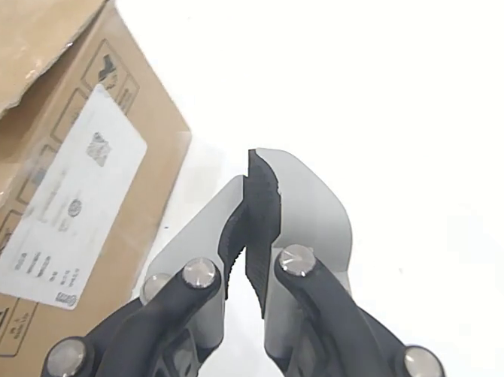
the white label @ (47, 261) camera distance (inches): 8.3
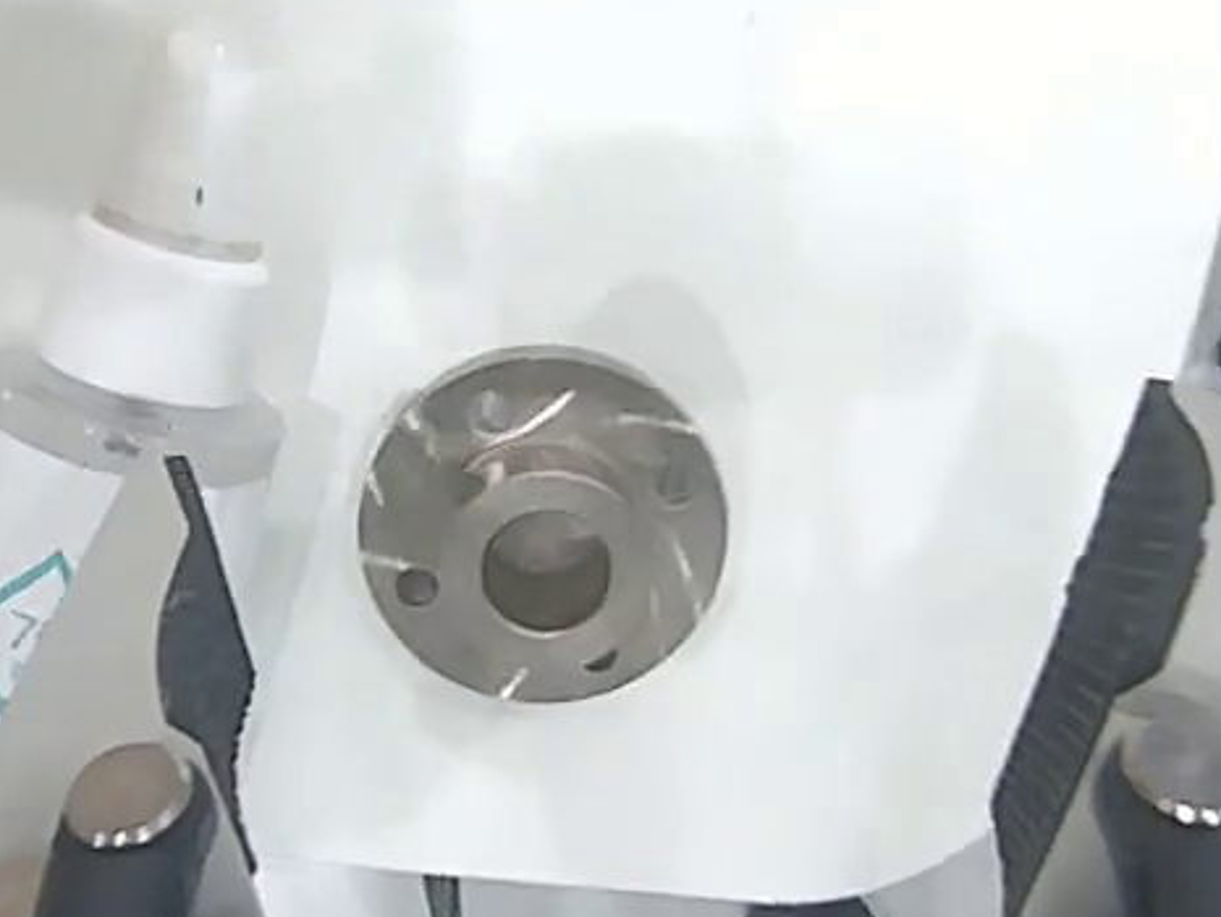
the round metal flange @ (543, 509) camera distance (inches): 7.3
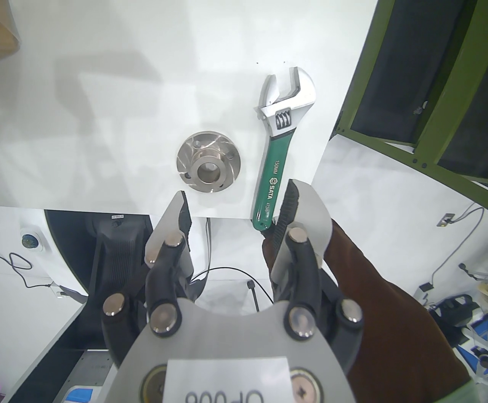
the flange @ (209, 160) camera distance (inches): 5.7
